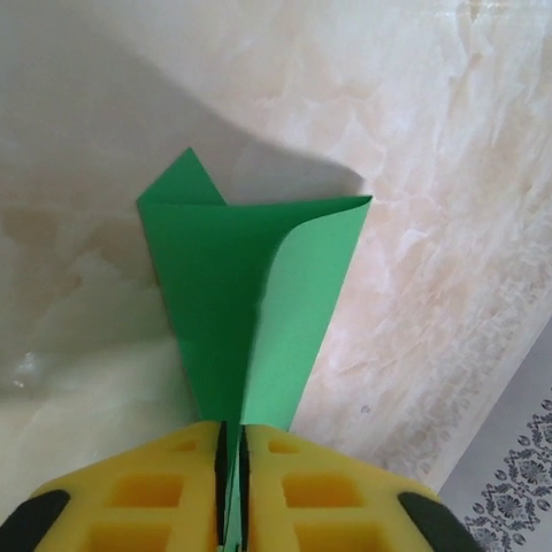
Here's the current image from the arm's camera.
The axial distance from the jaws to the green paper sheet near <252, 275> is 2 cm.
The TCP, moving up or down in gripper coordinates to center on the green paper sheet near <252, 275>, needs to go 3 cm up.
